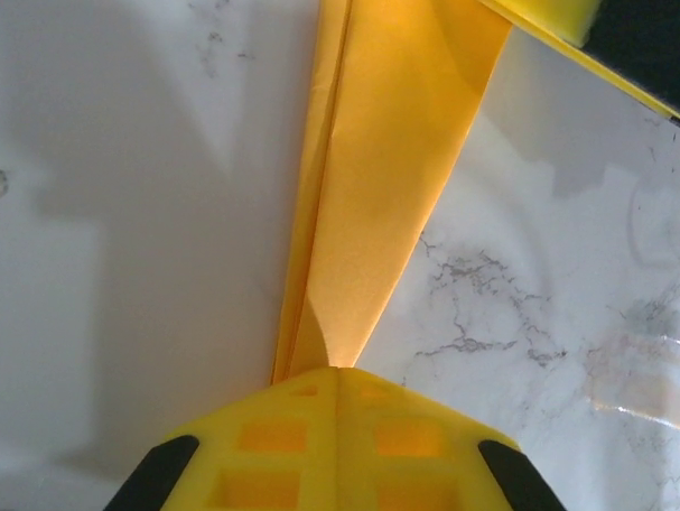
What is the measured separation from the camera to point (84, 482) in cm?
6.8

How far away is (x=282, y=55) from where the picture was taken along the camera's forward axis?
0.08 metres

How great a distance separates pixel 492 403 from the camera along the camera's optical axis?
0.14 metres

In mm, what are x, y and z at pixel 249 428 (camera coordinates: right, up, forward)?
(-14, -28, 69)

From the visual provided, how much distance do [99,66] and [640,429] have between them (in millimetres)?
294

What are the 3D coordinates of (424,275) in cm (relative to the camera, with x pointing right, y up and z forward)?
(2.1, -0.5, 10.9)

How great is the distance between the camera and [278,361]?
0.09 metres

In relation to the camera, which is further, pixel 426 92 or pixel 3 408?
pixel 426 92

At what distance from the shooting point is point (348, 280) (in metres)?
0.09

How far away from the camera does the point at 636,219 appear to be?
0.19 m

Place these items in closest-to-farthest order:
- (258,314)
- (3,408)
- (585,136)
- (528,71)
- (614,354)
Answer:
(3,408) < (258,314) < (528,71) < (585,136) < (614,354)

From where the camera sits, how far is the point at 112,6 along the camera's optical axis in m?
0.06

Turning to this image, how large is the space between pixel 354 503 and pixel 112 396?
4.2 cm

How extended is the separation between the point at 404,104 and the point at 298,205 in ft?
0.11

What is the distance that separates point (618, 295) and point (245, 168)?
18.0 centimetres

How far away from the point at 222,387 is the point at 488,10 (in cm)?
10.2

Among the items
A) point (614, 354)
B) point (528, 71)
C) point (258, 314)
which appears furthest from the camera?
point (614, 354)

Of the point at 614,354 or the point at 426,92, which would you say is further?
the point at 614,354

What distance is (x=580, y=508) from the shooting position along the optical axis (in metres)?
0.20

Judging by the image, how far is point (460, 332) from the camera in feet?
0.40

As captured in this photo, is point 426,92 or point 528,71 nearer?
point 426,92

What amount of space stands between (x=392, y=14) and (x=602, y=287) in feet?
0.47

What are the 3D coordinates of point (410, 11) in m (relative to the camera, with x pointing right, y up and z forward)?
(0.015, 0.050, 0.090)
